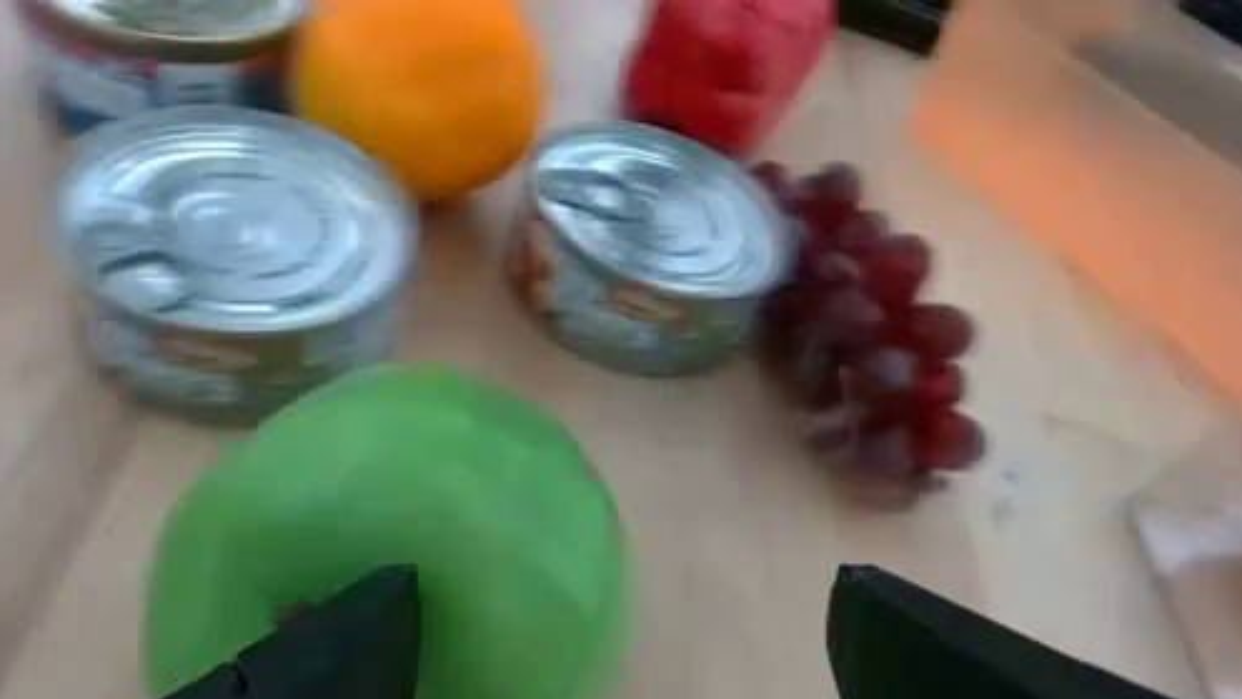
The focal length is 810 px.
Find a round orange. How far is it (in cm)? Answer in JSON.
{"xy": [419, 71], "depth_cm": 22.5}
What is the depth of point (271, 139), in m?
0.219
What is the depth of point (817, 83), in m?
0.428
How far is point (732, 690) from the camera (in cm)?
19.4
